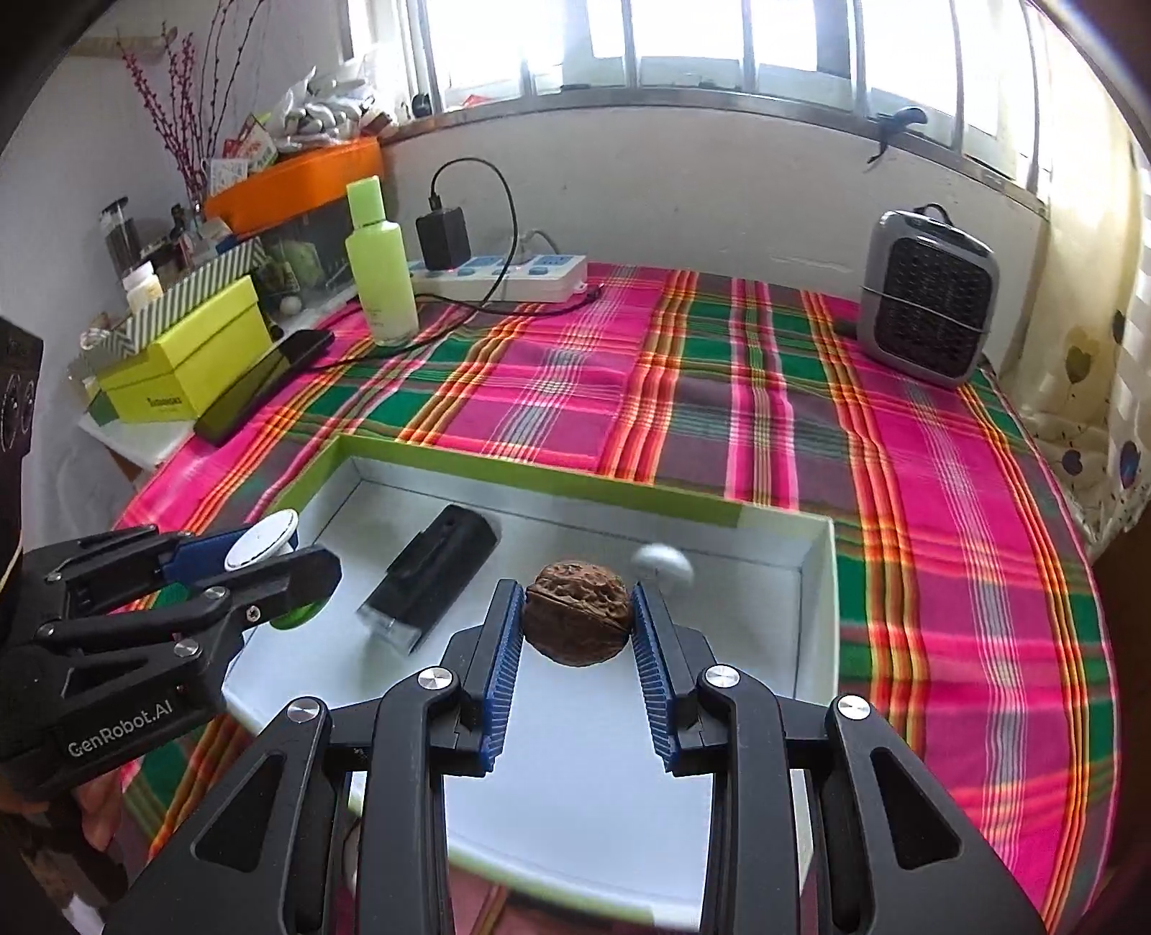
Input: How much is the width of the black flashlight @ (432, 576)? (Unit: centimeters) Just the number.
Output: 3.0
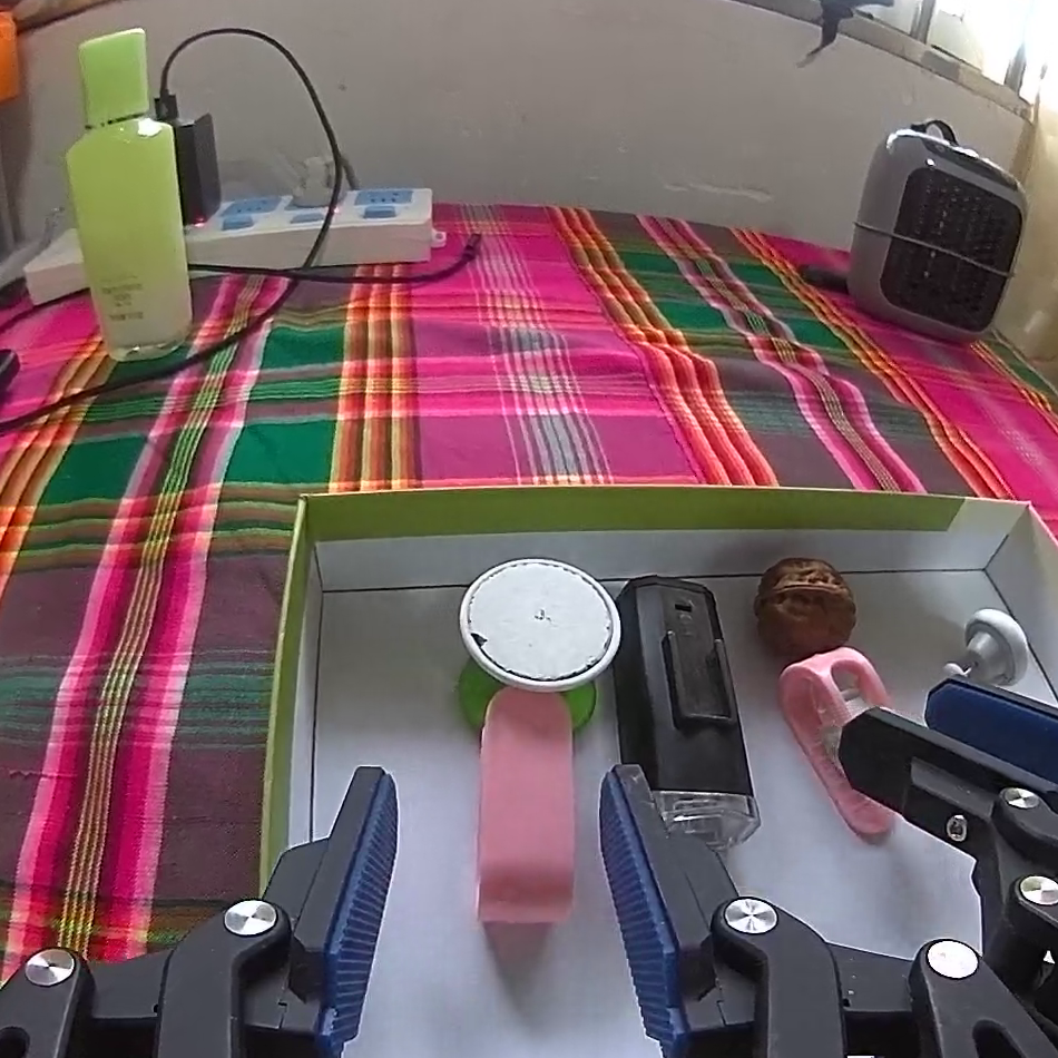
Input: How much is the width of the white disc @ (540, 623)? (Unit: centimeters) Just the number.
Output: 3.4
